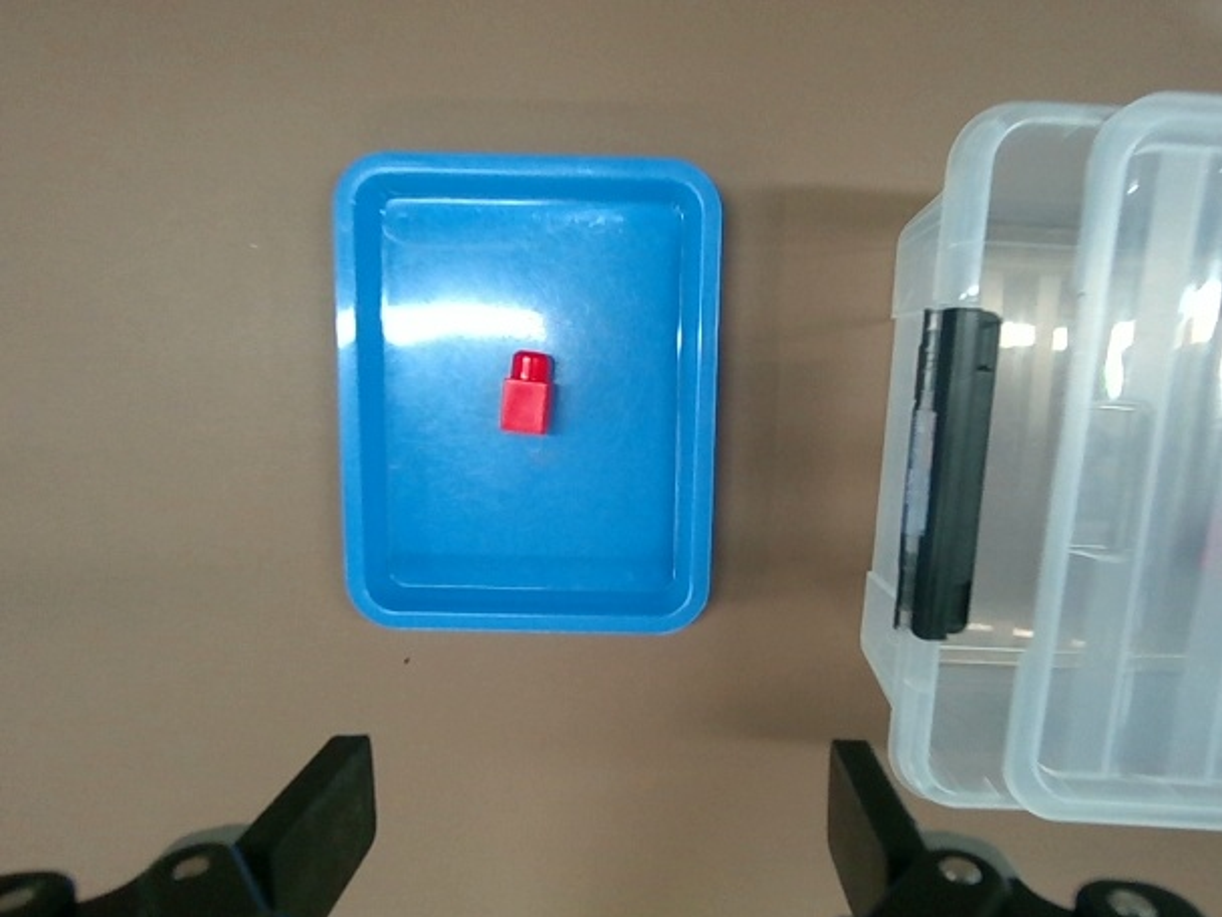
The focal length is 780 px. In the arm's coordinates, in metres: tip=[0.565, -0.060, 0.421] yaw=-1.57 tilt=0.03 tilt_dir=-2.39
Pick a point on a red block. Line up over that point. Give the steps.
Red block: pixel (529, 393)
Spot straight below the gripper: (624, 512)
Error right in the image ≈ -0.064 m
Error up in the image ≈ 0.089 m
Image right, in the arm's axes = (cos(yaw), sin(yaw)) = (cos(-1.57), sin(-1.57)) = (0.001, -1.000)
Image up, in the arm's axes = (-sin(yaw), cos(yaw)) = (1.000, 0.001)
Move = error right * image right + error up * image up = -0.064 * (0.001, -1.000) + 0.089 * (1.000, 0.001) = (0.089, 0.064) m
New position = tip + move = (0.565, -0.060) + (0.089, 0.064) = (0.654, 0.004) m
Distance to move = sqrt(0.089^2 + 0.064^2) = 0.110 m
Already lined up (within 0.02 m)? 0.110 >= 0.02, so no
